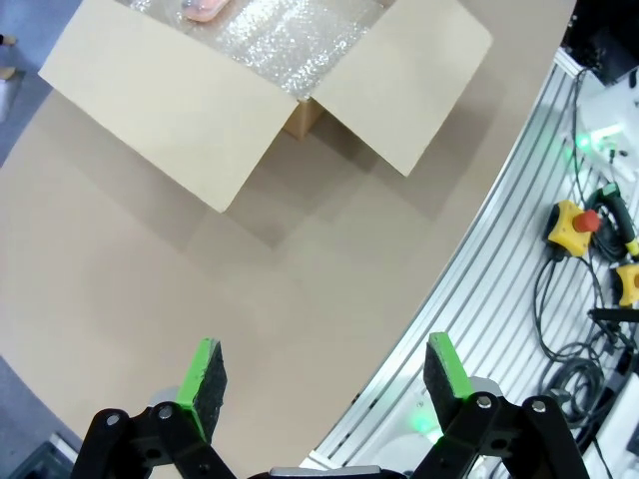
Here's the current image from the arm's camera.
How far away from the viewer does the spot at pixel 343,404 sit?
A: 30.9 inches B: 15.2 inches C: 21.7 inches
B
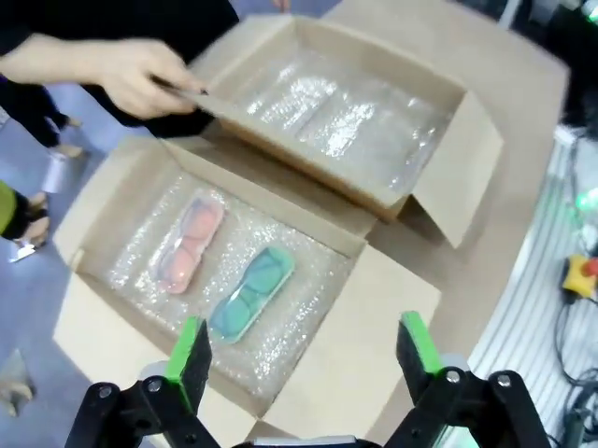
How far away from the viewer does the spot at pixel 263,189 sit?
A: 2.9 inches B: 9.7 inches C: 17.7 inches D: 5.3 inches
C
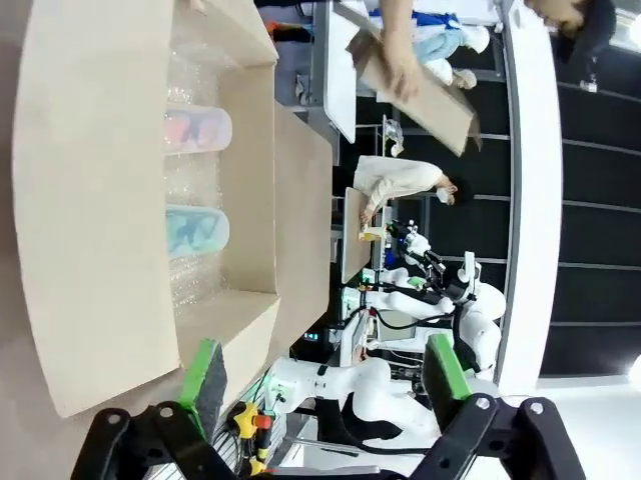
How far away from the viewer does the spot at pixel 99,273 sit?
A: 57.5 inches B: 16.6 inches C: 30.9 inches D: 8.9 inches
D
